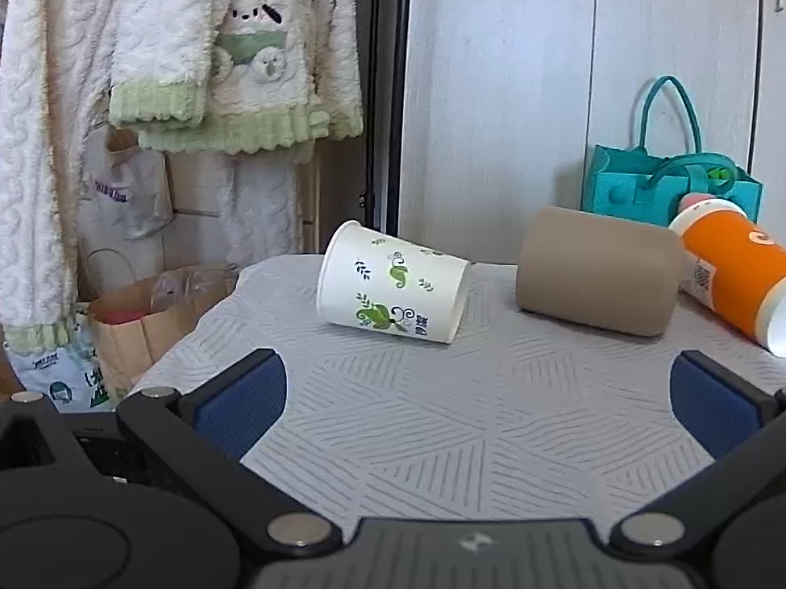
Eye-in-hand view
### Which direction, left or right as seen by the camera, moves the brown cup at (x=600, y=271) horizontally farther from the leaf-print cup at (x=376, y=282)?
right

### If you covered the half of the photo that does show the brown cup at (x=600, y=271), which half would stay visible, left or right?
left

